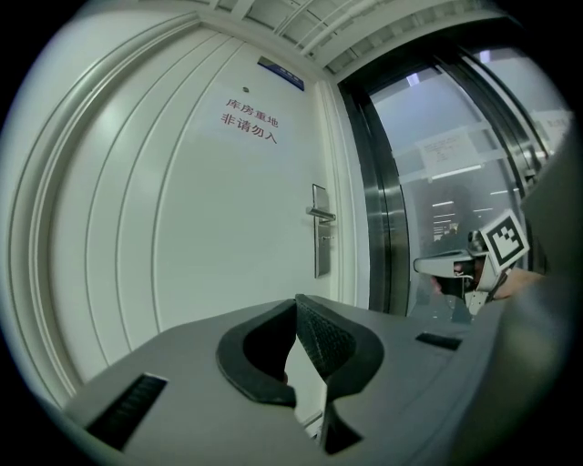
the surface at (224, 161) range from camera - 29.9 cm
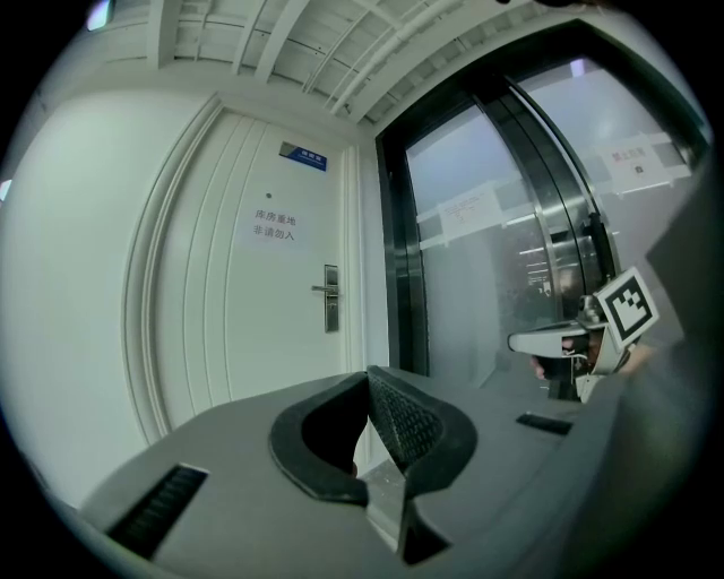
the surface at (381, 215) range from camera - 112.6 cm
